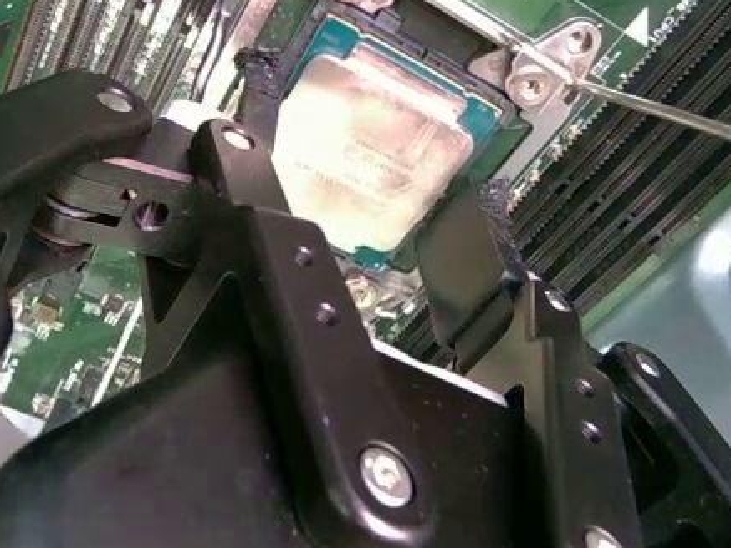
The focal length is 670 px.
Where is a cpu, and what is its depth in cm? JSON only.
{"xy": [367, 131], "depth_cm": 14.7}
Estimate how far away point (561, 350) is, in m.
0.101
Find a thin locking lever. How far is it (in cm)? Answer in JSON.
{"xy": [718, 131], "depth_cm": 10.6}
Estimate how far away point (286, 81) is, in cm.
14.4
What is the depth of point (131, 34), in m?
0.142
